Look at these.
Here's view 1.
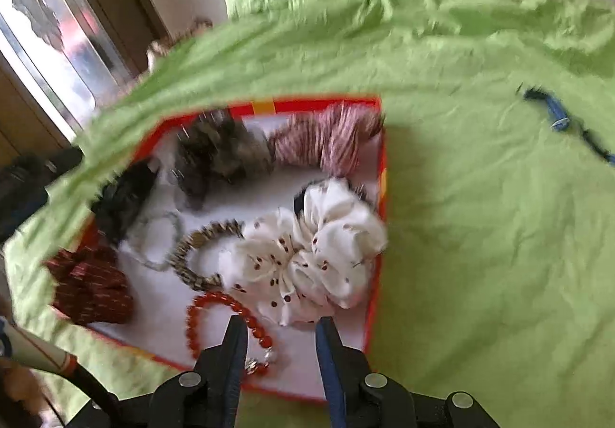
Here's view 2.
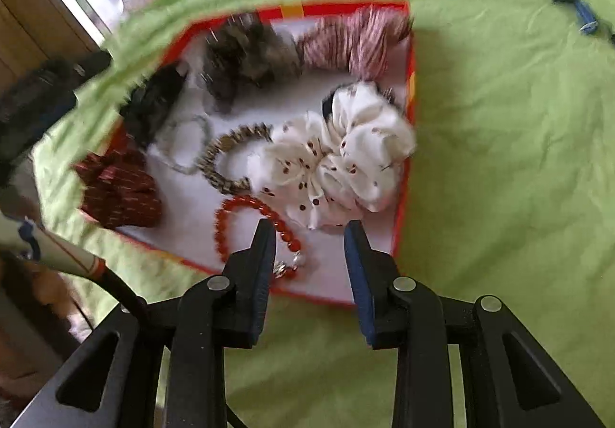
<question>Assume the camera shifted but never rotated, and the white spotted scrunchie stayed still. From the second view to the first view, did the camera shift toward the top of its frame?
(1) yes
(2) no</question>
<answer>(1) yes</answer>
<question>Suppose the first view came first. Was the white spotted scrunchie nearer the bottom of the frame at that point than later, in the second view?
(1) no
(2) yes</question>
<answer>(2) yes</answer>
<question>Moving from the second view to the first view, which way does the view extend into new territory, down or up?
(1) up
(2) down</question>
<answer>(1) up</answer>
